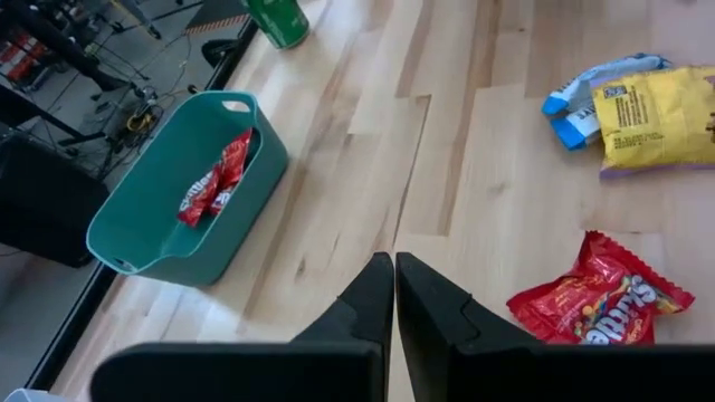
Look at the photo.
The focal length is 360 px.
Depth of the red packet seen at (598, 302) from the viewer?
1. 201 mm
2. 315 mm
1.
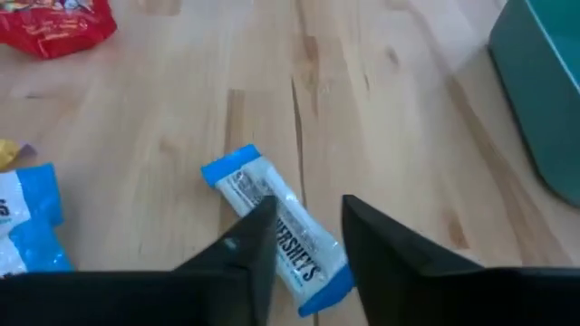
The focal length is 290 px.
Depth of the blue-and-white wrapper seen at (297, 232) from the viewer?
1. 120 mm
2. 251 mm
1.
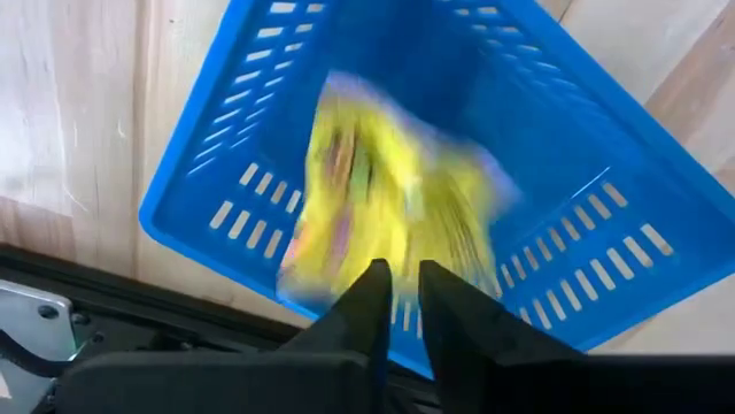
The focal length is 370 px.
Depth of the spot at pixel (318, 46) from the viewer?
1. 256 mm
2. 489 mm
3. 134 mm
3.
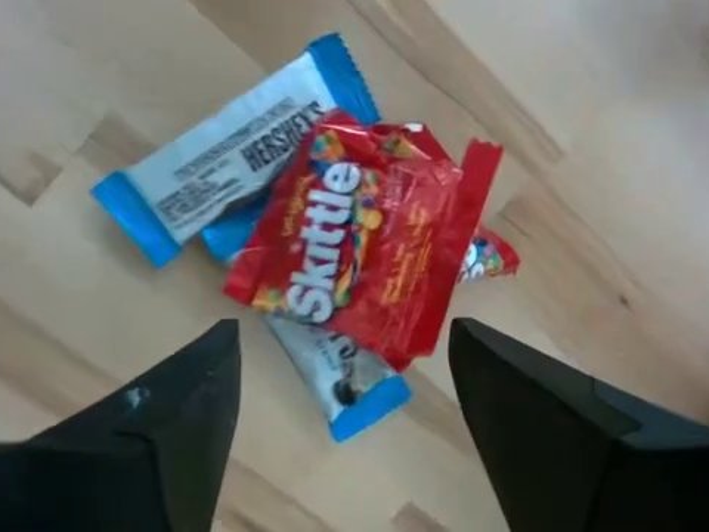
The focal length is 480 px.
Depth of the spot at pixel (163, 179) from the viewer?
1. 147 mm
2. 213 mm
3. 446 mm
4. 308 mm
1.
